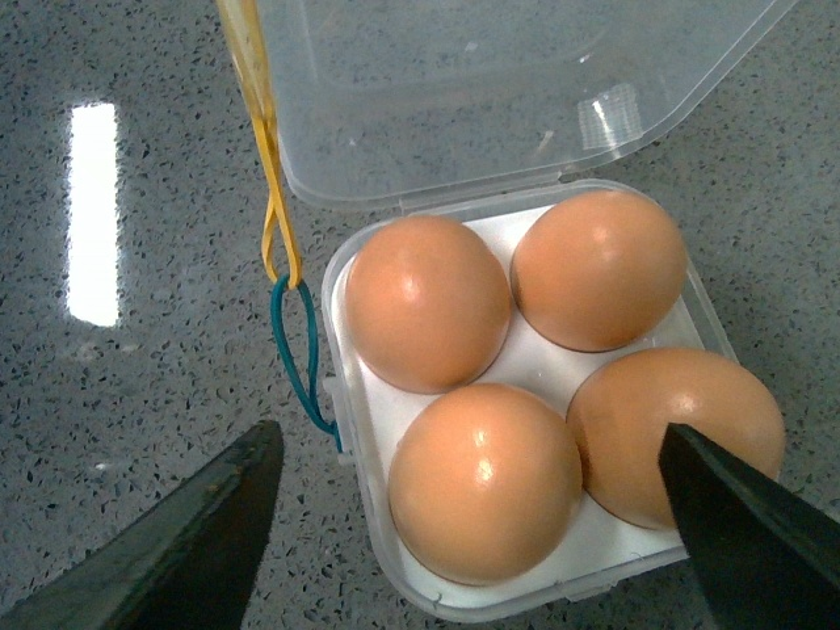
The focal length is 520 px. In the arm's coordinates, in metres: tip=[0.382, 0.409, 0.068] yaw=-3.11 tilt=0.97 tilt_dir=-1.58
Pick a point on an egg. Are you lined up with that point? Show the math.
Egg: pixel (486, 466)
Where the gripper would land if it went straight down: (458, 444)
Error right in the picture ≈ 0.005 m
Error up in the picture ≈ -0.005 m
Picture right, in the arm's axes = (cos(yaw), sin(yaw)) = (cos(-3.11), sin(-3.11)) = (-1.000, -0.032)
Picture up, in the arm's axes = (-sin(yaw), cos(yaw)) = (0.032, -1.000)
Move = error right * picture right + error up * picture up = 0.005 * (-1.000, -0.032) + (-0.005) * (0.032, -1.000) = (-0.005, 0.005) m
Goal = tip + move = (0.382, 0.409) + (-0.005, 0.005) = (0.377, 0.414) m
Distance to move = sqrt((-0.005)^2 + 0.005^2) = 0.007 m
Lined up (within 0.02 m)? 0.007 < 0.02, so yes
